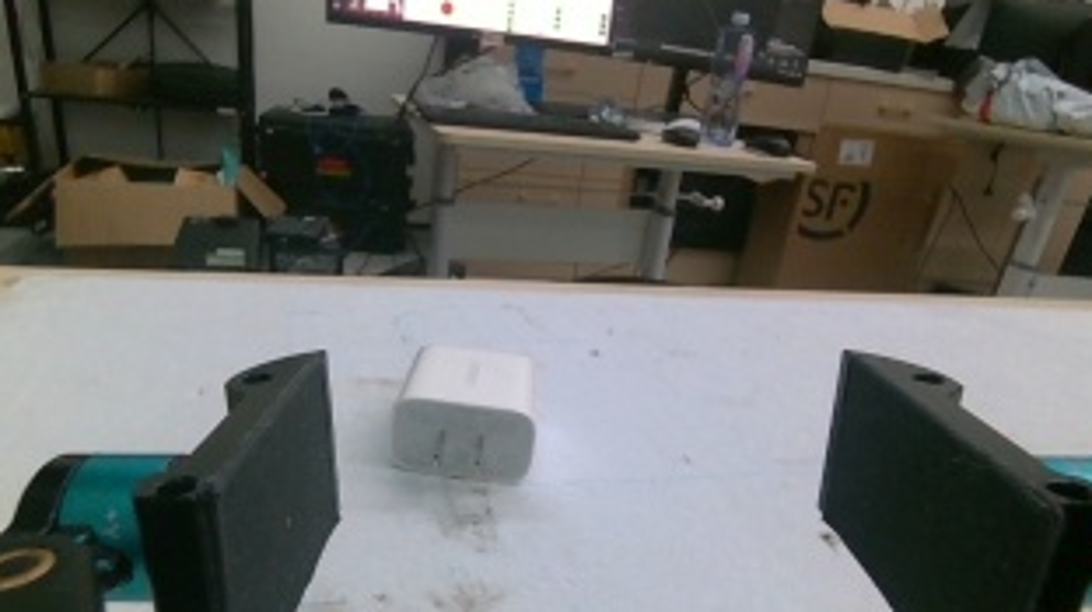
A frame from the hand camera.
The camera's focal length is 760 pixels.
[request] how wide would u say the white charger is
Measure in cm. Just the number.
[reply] 4.4
